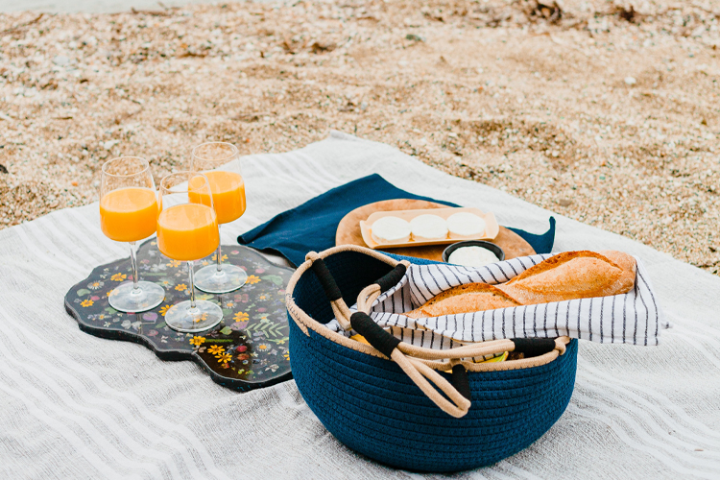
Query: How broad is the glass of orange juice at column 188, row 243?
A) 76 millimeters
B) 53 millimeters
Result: A
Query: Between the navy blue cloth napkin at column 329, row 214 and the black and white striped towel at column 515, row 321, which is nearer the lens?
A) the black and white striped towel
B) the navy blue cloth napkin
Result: A
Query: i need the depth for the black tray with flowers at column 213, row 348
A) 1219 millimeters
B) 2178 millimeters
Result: A
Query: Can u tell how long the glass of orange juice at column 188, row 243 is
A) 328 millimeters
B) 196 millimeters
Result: B
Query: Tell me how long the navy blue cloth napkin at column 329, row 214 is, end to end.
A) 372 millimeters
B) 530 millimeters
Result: B
